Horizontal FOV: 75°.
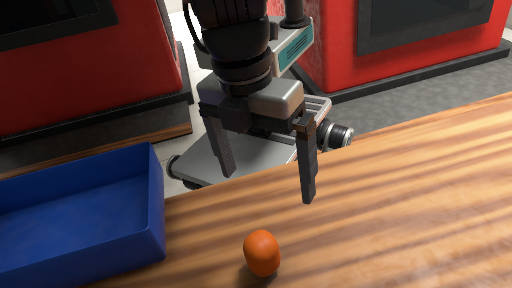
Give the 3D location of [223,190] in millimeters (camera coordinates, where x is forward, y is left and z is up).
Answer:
(783, 76, -108)

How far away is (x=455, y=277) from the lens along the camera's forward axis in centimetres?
54.4

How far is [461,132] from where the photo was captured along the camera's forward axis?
0.808m

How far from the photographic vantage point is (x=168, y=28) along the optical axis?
262.3cm

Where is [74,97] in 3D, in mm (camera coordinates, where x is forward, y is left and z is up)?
(2414, 1306, 335)

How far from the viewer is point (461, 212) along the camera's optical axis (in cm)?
63.6

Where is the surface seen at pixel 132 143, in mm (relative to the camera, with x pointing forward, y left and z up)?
(2173, 800, 3)

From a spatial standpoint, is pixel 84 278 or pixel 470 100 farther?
pixel 470 100

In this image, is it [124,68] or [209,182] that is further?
[124,68]

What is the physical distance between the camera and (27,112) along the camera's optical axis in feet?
7.859

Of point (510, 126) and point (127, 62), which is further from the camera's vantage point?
point (127, 62)

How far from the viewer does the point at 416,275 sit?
557 millimetres

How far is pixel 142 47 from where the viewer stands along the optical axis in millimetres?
2327

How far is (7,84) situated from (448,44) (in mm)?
2942

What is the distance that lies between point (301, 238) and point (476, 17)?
2.157m

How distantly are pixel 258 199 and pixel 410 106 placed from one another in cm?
167.1

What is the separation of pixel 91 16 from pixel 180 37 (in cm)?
186.6

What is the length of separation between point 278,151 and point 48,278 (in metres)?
0.677

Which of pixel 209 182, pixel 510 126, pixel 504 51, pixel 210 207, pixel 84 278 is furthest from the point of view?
pixel 504 51

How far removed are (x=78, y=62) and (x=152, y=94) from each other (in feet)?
1.733

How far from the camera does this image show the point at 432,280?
54.6cm

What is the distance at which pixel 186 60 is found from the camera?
10.915 feet

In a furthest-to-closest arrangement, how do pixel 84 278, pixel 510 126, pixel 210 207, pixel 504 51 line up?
1. pixel 504 51
2. pixel 510 126
3. pixel 210 207
4. pixel 84 278
